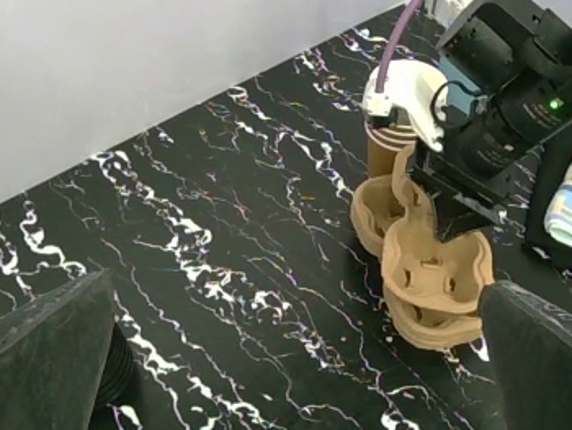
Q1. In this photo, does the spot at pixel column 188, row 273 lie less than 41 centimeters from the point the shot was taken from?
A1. no

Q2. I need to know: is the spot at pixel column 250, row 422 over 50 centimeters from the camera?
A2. yes

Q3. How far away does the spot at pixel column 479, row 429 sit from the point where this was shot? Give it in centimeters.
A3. Approximately 61.2 centimeters.

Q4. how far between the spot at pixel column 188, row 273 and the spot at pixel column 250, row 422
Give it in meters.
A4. Approximately 0.191 meters.

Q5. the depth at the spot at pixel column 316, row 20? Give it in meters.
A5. 0.987 meters from the camera.

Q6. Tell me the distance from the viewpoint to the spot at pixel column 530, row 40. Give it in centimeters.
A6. Its depth is about 45.5 centimeters.

